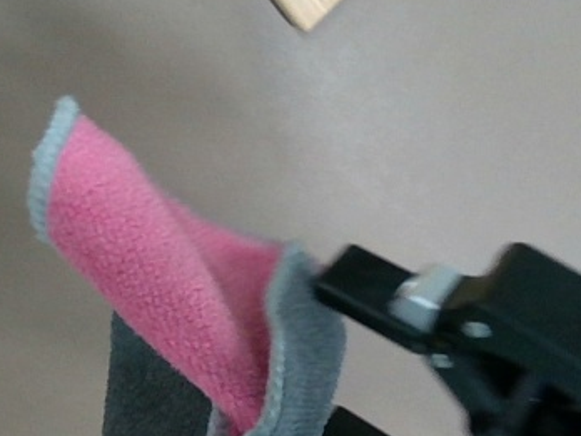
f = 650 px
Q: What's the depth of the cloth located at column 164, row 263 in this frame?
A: The cloth located at column 164, row 263 is at a depth of 5.7 in.
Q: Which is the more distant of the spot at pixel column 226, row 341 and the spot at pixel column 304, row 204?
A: Seen from the camera, of the spot at pixel column 226, row 341 and the spot at pixel column 304, row 204 the further one is the spot at pixel column 304, row 204.
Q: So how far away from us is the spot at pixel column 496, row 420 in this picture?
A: From where the picture was taken, the spot at pixel column 496, row 420 is about 6.7 in away.
